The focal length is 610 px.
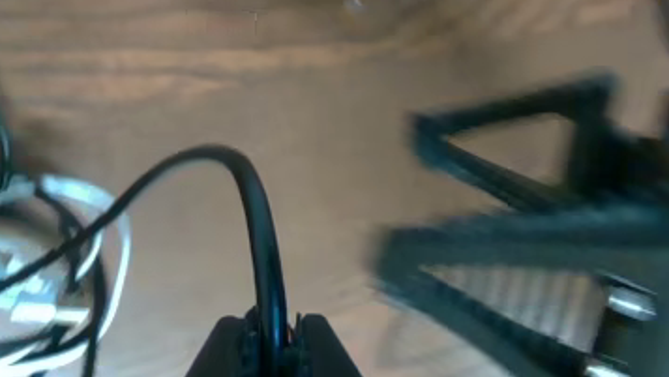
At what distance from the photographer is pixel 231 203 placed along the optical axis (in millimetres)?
386

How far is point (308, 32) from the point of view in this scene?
0.42m

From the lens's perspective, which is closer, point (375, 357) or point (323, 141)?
point (323, 141)

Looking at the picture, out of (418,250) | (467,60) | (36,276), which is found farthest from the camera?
(467,60)

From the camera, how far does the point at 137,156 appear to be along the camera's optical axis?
349 mm

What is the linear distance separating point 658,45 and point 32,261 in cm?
65.6

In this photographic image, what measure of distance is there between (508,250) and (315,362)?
92mm

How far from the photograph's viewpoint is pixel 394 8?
46.3 cm

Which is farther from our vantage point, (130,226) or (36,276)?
(130,226)

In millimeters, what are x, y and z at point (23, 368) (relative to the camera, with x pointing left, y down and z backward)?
(164, 95, -314)

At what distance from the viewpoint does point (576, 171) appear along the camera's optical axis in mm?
241

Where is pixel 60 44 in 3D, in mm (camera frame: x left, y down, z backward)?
(154, -81, -322)

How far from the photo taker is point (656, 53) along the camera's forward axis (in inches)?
26.64

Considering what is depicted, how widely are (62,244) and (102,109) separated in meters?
0.08

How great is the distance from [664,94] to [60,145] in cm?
62.3

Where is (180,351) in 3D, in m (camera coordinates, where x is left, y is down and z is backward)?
(0.093, 0.097, -0.367)

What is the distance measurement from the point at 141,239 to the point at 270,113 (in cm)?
11.8

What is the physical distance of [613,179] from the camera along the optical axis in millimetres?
236

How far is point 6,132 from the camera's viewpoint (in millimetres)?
306

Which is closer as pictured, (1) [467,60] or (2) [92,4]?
(2) [92,4]

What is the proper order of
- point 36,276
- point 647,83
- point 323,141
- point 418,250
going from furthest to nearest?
point 647,83
point 323,141
point 36,276
point 418,250

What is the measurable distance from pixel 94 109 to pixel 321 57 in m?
0.16

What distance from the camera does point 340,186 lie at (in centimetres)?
43.4
